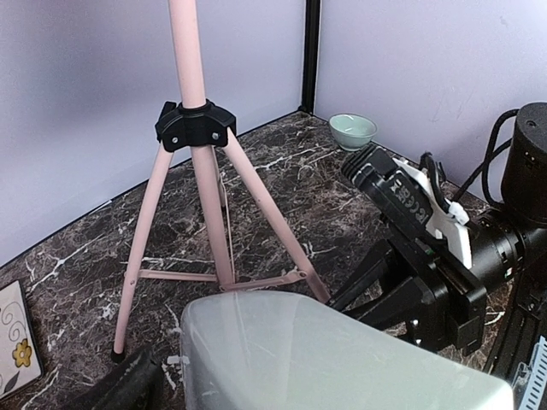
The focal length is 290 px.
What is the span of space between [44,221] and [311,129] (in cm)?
69.1

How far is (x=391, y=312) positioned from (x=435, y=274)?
35 mm

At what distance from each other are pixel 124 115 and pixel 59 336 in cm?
42.4

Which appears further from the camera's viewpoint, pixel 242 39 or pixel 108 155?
pixel 242 39

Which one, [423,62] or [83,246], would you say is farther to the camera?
[423,62]

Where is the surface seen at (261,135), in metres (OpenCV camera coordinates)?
(-0.014, -0.183, 0.747)

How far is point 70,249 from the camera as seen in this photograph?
1.528 feet

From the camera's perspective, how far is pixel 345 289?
0.19 meters

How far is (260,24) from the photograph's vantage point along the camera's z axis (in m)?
0.64

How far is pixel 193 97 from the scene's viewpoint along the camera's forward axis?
20.5 cm

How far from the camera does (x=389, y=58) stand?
0.64 metres

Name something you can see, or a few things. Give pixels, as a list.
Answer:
- metronome [325, 350]

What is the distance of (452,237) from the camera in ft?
0.47

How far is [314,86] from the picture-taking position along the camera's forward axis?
0.87m

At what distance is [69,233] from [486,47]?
3.136 feet

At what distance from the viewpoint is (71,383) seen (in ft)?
0.95

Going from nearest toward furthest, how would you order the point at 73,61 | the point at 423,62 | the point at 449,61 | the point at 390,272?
the point at 390,272 < the point at 73,61 < the point at 449,61 < the point at 423,62

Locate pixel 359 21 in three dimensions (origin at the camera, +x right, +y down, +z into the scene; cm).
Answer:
(24.7, -48.9, 64.6)
